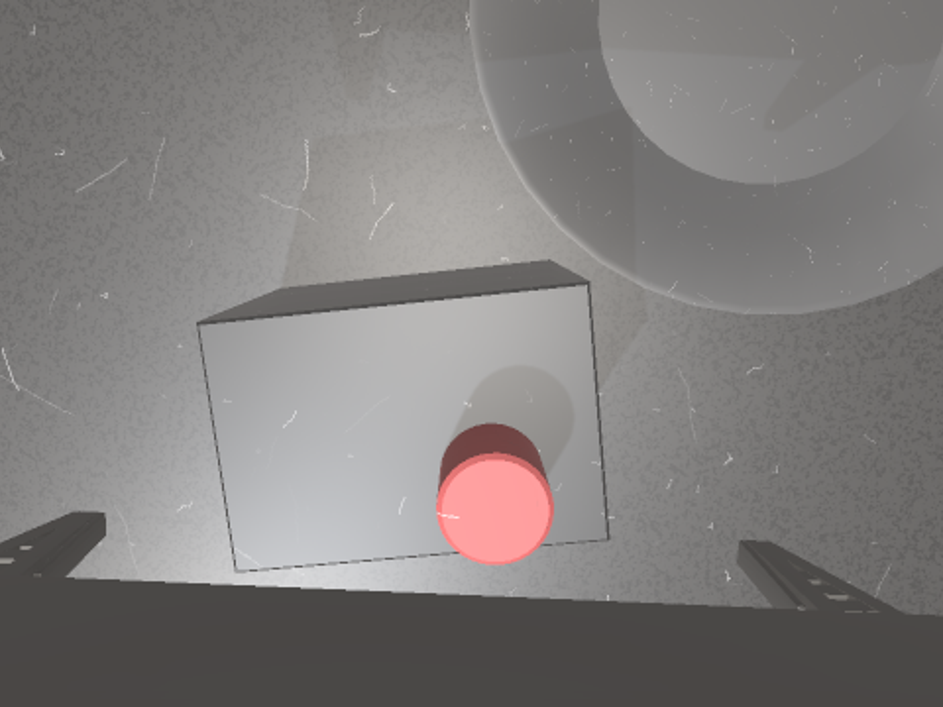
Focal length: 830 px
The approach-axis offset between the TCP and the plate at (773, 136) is six inches.
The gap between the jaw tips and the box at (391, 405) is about three inches.
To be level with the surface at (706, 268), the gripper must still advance six inches.
